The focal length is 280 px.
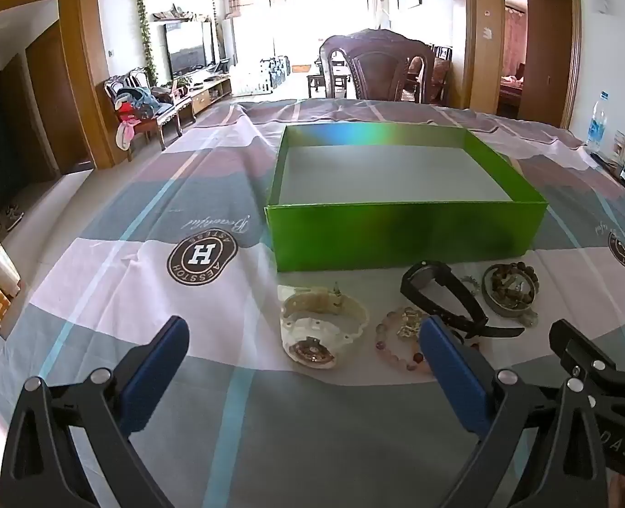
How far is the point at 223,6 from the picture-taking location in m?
3.767

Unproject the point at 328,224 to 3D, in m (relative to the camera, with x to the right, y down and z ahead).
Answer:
(0.013, -0.023, 0.222)

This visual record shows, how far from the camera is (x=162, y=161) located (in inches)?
19.20

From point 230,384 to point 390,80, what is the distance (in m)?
1.104

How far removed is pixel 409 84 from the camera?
86.97 inches

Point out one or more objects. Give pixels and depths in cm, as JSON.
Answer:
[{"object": "white watch", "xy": [323, 329], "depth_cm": 17.3}]

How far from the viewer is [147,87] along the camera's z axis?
8.831 ft

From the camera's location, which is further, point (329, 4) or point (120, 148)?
point (329, 4)

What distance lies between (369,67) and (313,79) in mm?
2781

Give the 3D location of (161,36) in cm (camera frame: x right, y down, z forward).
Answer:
(-214.6, -305.8, 266.5)

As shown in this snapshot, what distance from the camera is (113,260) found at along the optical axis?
0.922ft

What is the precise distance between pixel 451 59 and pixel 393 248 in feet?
8.722

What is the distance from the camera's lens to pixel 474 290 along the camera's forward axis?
230mm

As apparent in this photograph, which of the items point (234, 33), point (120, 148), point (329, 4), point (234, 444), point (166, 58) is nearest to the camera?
point (234, 444)

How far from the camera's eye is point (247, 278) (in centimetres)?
25.7

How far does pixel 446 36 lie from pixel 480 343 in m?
3.090

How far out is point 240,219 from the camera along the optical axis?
32.4 cm

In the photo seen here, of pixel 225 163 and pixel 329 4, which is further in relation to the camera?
pixel 329 4
